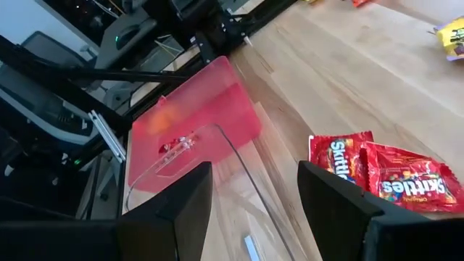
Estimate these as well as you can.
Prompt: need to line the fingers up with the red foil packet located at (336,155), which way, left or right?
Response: Easy: right.

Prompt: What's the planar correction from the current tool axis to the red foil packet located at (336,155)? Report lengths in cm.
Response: Shift 10.4 cm to the right and 6.6 cm down.

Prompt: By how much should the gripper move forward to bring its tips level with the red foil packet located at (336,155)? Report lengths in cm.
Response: Still 14.8 cm.

